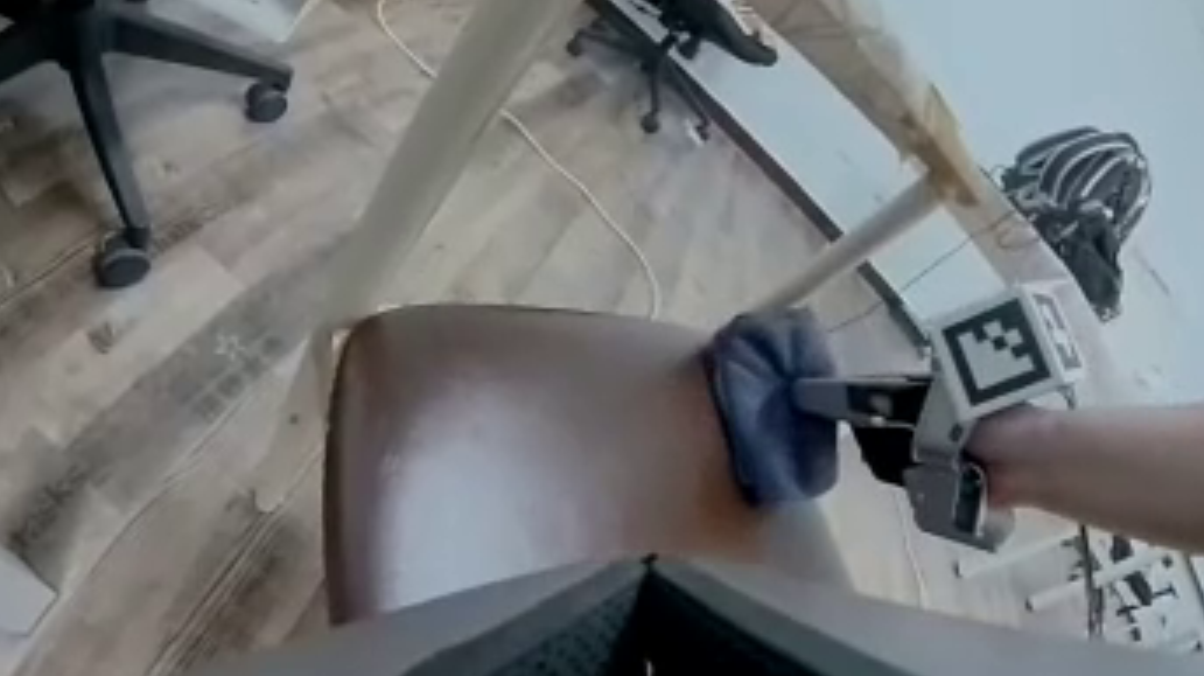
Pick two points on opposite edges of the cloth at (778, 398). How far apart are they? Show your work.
Physical span ≈ 15.4 cm
Edge pixels: (757, 316), (805, 498)
Apparent span = sqrt((805 - 757)^2 + (498 - 316)^2) = 188 px
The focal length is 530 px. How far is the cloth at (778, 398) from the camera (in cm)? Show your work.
Distance from the camera = focal length * physical span / apparent span = 530 * 15.4 / 188 = 43.4 cm
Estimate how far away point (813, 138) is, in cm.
232.8
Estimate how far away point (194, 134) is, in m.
0.643
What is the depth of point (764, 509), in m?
0.399
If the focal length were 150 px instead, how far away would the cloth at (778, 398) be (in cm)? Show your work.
Distance from the camera = focal length * physical span / apparent span = 150 * 15.4 / 188 = 12.3 cm
